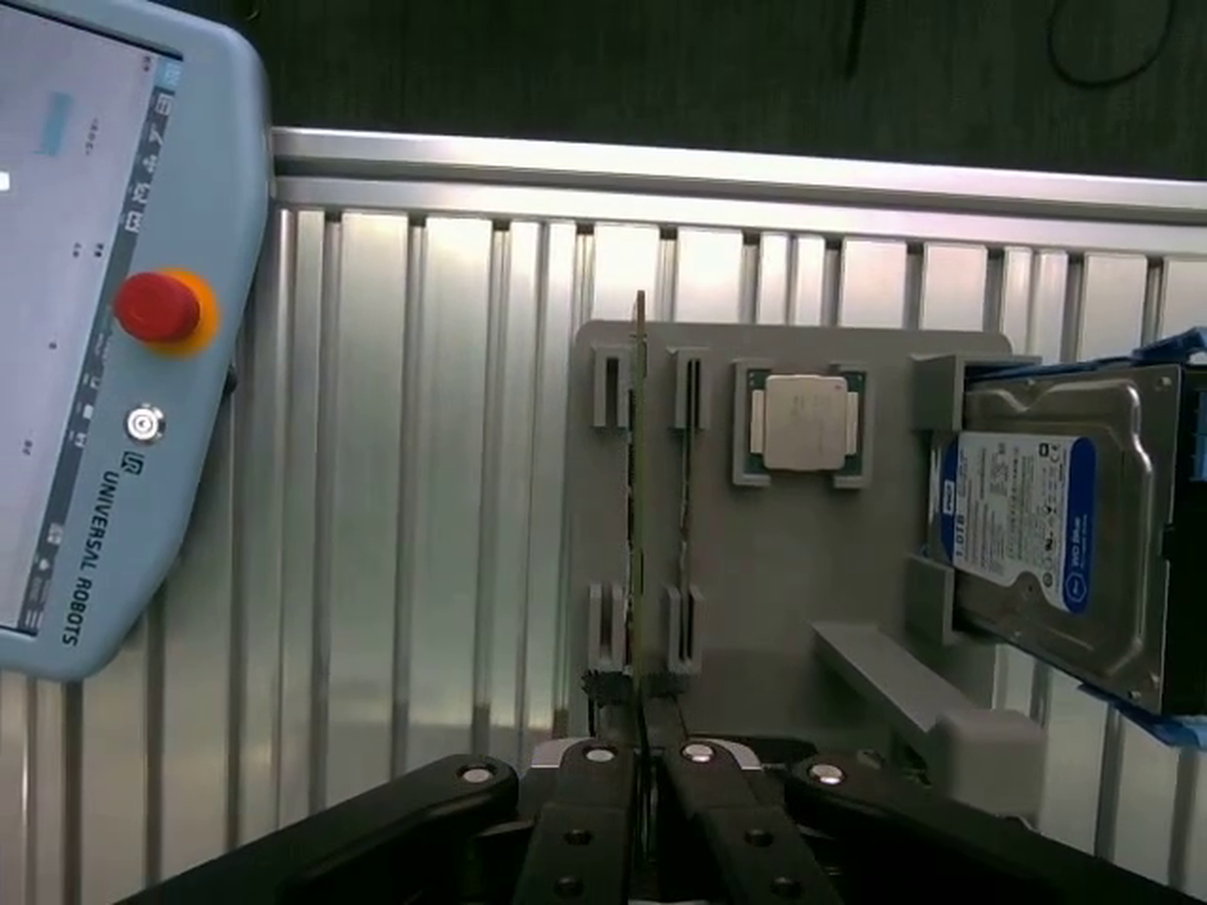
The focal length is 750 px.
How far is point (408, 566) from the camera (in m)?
0.357
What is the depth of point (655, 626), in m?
0.350
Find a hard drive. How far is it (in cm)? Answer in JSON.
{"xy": [1066, 491], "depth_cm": 24.9}
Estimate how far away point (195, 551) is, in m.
0.353
